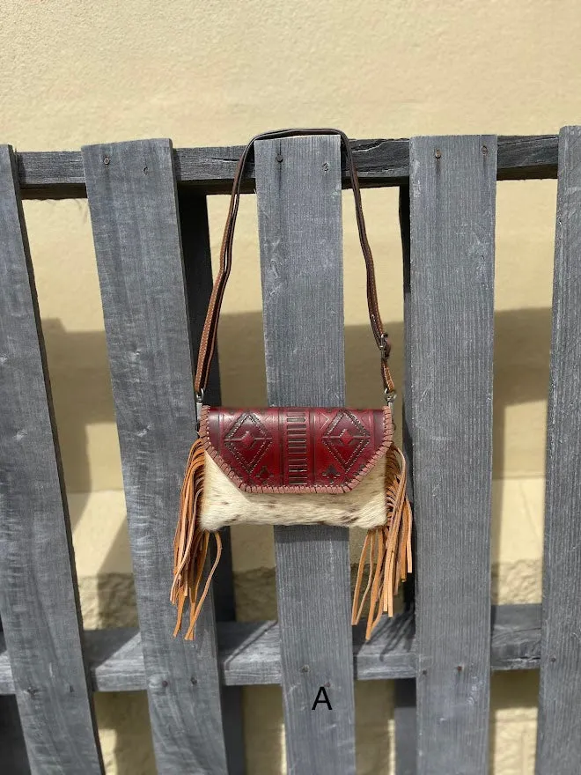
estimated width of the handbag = 26.2 centimeters
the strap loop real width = 19.3 centimeters
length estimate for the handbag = 62.3 centimeters
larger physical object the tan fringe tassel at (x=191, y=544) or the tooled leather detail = The tan fringe tassel
